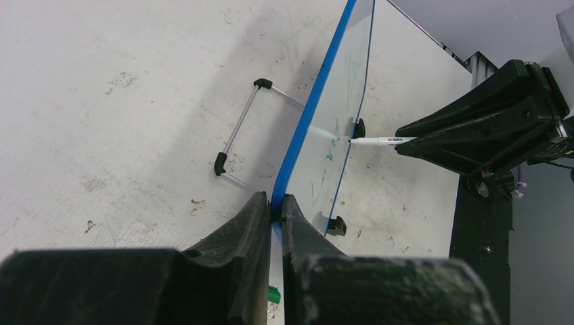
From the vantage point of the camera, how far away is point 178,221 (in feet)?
0.965

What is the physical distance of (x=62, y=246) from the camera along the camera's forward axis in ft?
0.812

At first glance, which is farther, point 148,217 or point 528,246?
point 528,246

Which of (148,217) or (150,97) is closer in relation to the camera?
(148,217)

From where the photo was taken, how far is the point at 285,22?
1.520 feet

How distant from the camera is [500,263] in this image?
1.562 feet

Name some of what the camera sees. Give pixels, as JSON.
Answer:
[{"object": "wire stand", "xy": [248, 105]}]

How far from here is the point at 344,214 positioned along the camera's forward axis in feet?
1.252

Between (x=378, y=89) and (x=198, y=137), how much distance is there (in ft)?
1.058

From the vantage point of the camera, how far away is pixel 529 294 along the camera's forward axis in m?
0.478

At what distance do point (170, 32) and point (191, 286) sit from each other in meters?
0.399

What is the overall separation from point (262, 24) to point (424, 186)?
1.170ft

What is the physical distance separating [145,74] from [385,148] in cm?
34.9

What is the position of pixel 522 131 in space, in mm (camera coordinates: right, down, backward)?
(199, -30, -242)

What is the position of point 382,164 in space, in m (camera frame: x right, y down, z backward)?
(0.147, -0.002, -0.443)

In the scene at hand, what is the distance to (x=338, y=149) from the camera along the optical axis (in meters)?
0.294

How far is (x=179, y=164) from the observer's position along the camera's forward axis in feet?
1.030

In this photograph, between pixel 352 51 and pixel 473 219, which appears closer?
pixel 352 51
